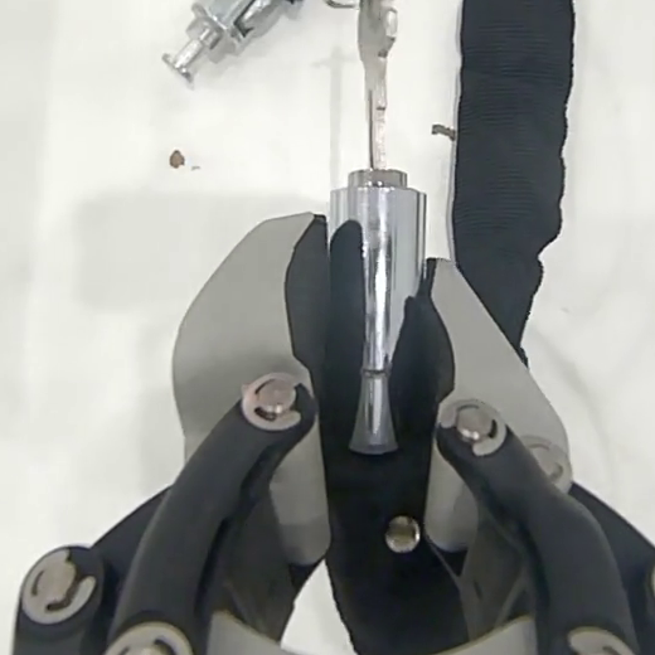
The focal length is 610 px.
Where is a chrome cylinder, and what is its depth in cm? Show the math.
Location: (391, 213)
Edges: (377, 170), (377, 454)
Size in pixels = 454 - 170 = 284 px
True size ≈ 5.4 cm
Distance from the camera = focal length · true size / size in pixels = 610 · 5.4 / 284 = 11.6 cm
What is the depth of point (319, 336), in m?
0.11
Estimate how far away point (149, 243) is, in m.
0.18
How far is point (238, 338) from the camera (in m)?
0.10
